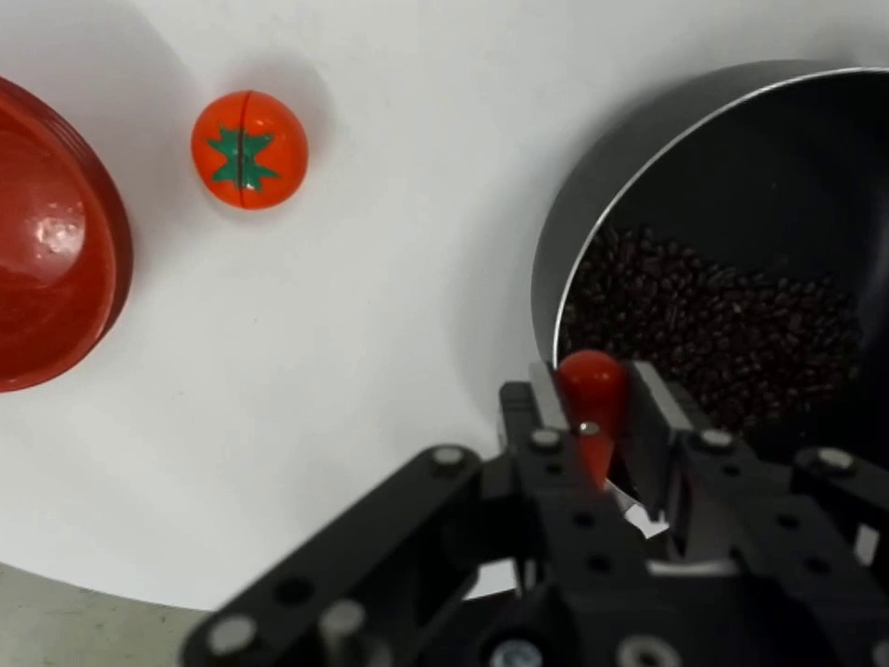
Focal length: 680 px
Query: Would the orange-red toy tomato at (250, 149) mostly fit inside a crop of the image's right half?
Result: no
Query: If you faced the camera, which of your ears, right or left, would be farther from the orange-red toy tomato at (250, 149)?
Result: left
